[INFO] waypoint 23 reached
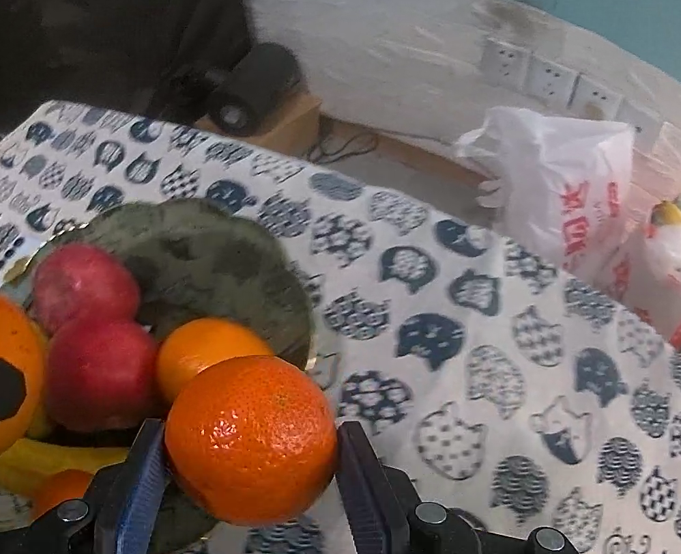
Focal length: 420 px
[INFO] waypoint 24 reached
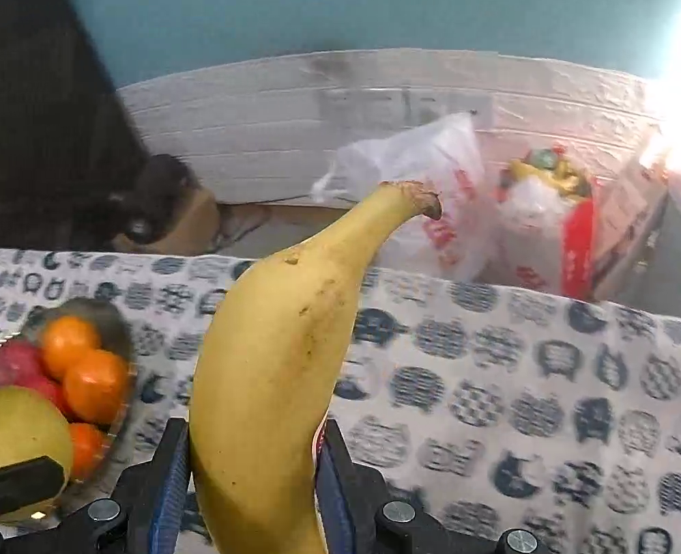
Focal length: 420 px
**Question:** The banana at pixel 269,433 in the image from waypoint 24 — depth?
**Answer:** 93 mm

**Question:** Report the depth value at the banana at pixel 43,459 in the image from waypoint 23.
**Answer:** 169 mm

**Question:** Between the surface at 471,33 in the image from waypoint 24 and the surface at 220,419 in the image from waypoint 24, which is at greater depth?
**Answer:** the surface at 471,33 in the image from waypoint 24

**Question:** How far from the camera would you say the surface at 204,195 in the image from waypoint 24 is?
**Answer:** 1036 mm

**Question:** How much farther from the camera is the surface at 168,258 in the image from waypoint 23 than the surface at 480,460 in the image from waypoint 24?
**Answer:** 40 mm

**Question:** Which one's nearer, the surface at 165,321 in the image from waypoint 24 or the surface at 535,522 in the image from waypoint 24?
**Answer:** the surface at 535,522 in the image from waypoint 24

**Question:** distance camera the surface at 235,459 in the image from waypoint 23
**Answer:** 91 mm

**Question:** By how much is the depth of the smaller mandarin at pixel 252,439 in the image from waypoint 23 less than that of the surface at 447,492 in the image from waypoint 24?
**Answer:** 160 mm

